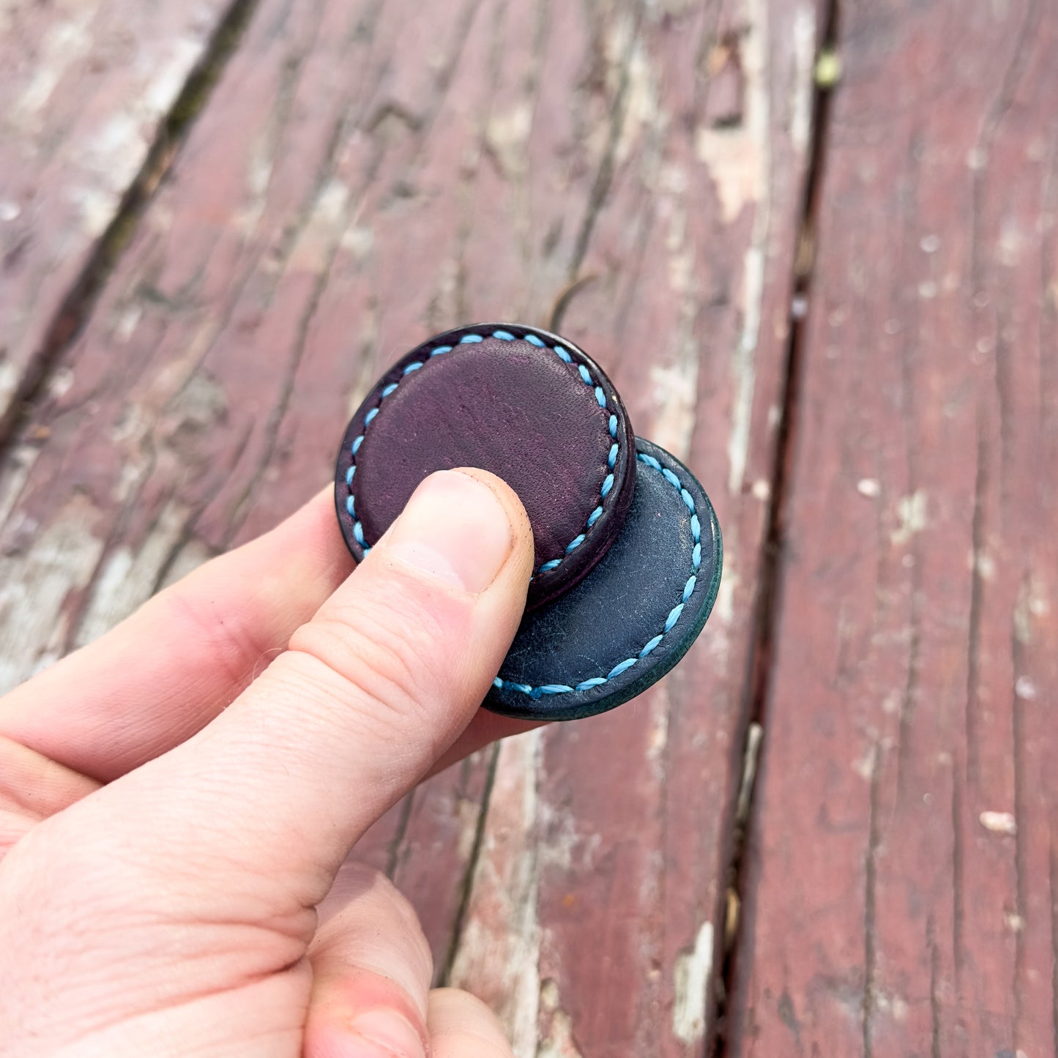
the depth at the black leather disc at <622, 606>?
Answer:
16.0 centimetres.
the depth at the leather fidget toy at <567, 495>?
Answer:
15.7 centimetres.
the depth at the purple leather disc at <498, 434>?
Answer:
16.0 centimetres.
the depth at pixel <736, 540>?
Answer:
19.1 centimetres.
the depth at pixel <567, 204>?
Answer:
21.7 centimetres.
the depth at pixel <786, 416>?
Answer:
20.0 centimetres.
